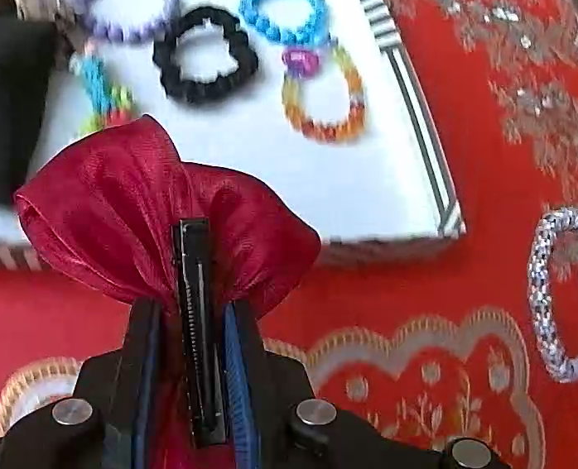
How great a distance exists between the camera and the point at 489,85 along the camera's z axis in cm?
36.6

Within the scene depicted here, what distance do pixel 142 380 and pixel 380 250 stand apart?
0.552 feet

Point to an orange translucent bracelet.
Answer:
(325,98)

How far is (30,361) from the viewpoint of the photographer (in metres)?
0.195

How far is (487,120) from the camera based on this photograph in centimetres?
34.7

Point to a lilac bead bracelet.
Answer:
[126, 3]

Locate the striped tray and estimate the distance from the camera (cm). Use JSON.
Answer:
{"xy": [432, 152], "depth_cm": 26.8}

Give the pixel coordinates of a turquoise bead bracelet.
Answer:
[283,11]

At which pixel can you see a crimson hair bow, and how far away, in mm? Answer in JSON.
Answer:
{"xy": [130, 202], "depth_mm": 121}

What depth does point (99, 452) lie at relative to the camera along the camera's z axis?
2.91 inches

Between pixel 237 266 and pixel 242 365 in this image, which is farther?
pixel 237 266

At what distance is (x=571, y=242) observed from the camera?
0.329m

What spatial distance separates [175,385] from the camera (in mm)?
118

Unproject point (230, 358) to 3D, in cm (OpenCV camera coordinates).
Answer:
(-1.2, 2.7, 10.7)

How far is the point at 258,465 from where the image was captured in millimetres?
75

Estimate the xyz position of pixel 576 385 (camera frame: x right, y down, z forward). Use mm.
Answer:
(190, 98, 284)

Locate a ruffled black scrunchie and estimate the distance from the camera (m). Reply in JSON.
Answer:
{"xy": [204, 57], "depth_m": 0.285}

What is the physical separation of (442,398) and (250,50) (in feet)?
0.732

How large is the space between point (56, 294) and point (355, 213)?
6.22 inches

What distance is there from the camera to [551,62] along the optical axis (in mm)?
419

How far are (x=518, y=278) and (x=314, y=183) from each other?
0.145 meters

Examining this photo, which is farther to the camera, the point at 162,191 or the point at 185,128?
the point at 185,128

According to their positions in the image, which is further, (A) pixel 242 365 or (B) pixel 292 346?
(B) pixel 292 346
